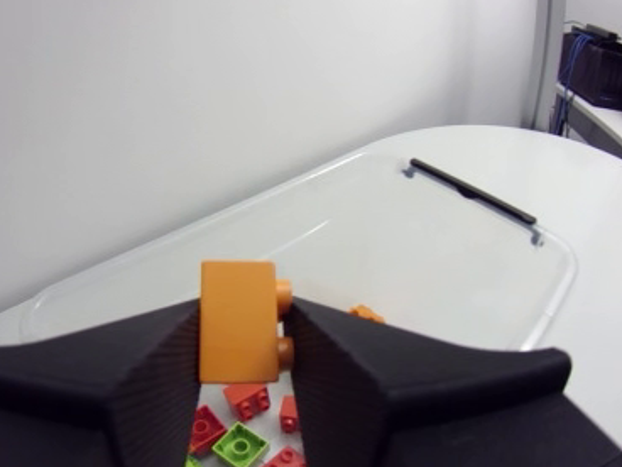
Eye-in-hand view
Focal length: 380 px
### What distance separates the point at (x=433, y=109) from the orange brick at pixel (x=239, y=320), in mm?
About 870 millimeters

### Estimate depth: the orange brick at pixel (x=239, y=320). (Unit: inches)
About 3.7 inches

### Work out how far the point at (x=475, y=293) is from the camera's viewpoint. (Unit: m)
About 0.413 meters

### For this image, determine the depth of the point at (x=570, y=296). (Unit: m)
About 0.397 meters

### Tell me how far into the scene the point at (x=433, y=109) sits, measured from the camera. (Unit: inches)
About 33.2 inches

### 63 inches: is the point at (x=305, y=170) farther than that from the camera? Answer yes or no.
No

